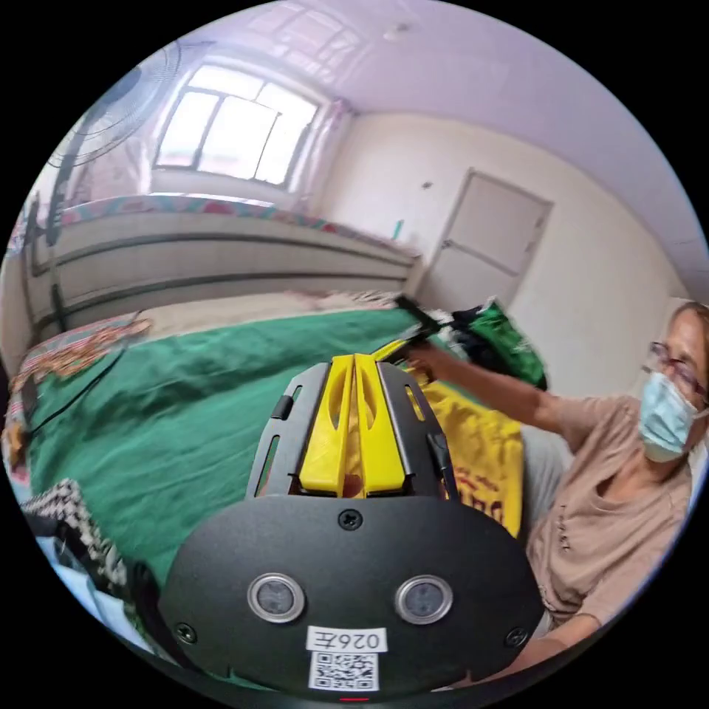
Q: Along the viewing direction, how far away is pixel (355, 345)?
A) 0.43 m B) 0.28 m C) 0.96 m D) 0.64 m
A: D)
Q: Estimate how far from the lens pixel (461, 195) is.
A) 3.23 m B) 1.96 m
A: B)
Q: Estimate the distance from the camera to pixel (477, 314).
A) 0.88 m B) 1.50 m
A: A)
Q: Pixel (444, 338) and pixel (477, 314): distance?
A) 0.04 m B) 0.07 m C) 0.12 m D) 0.20 m
A: D)
Q: whats closer to the camera pixel (495, 210) or pixel (310, 245)
A) pixel (310, 245) B) pixel (495, 210)
A: A)
Q: Find the difference in distance from the camera, pixel (516, 217) versus pixel (444, 338).
A) 0.73 m B) 1.59 m
A: A)
Q: What is the true 3D distance from pixel (310, 245) to pixel (461, 195)?
A) 2.22 m B) 0.47 m C) 1.32 m D) 0.79 m
A: A)
Q: If you measured straight from pixel (355, 345) to pixel (516, 217) with a ruler, what would you get?
A) 3.92 m B) 2.76 m C) 5.57 m
A: B)
